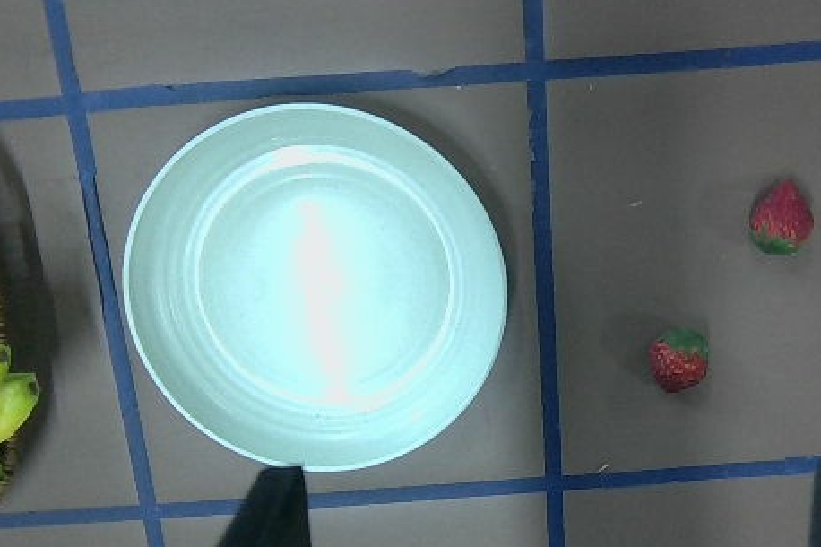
* **the small red strawberry at pixel (676, 352) depth (from camera) (cm):** 45.0
* **the plate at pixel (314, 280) distance from lens (cm):** 45.1
* **L/R offset from the fingertips to the small red strawberry at pixel (676, 352) (cm):** 7.8 right
